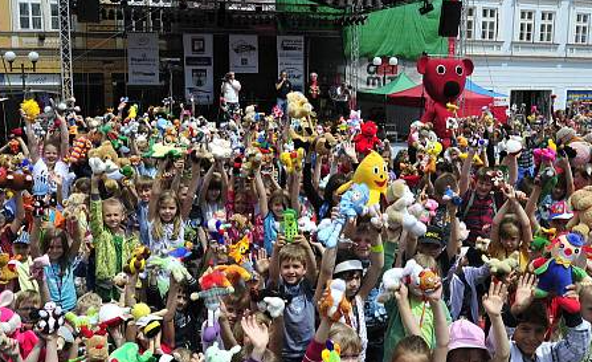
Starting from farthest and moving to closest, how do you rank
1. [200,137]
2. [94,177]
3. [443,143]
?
[443,143], [200,137], [94,177]

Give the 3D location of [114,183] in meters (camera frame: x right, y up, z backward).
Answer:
(-1.48, -0.02, -4.76)

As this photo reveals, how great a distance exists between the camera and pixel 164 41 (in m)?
20.4

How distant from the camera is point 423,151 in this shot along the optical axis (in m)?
6.92

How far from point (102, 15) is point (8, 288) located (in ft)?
57.4

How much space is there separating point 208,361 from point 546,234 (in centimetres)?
270

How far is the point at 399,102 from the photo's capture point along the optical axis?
1966 cm

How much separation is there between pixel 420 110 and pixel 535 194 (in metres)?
14.8

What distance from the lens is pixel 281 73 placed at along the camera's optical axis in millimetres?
20462

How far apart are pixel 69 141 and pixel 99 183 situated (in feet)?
10.2

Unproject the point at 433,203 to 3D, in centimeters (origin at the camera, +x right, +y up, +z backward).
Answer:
(99, -16, -416)

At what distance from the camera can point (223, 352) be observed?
241cm

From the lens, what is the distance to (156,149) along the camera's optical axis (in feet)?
18.9

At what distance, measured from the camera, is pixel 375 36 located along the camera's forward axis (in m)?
21.8

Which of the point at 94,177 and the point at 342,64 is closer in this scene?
the point at 94,177

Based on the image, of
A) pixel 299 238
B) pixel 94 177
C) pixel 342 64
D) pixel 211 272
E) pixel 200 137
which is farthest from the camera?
pixel 342 64

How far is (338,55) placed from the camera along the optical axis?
72.6ft

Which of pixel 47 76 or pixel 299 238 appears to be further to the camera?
pixel 47 76

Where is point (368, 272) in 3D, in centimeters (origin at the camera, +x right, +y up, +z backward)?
(44, -55, -353)

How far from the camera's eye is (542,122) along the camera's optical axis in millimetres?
12762

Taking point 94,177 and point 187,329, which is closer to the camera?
point 187,329

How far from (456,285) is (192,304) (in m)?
1.67

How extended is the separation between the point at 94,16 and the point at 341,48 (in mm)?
10889
